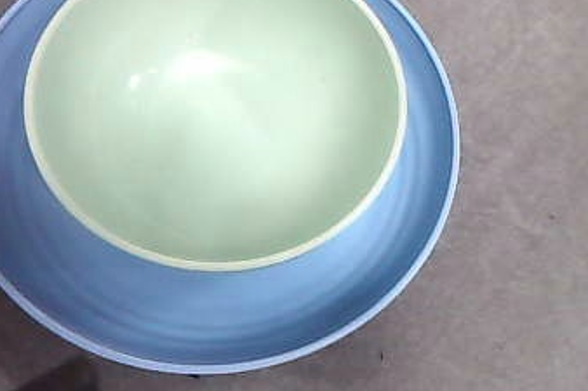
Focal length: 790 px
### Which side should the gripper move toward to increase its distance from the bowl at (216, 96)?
right

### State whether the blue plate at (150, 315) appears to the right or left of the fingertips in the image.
left

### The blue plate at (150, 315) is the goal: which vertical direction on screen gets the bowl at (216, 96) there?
down

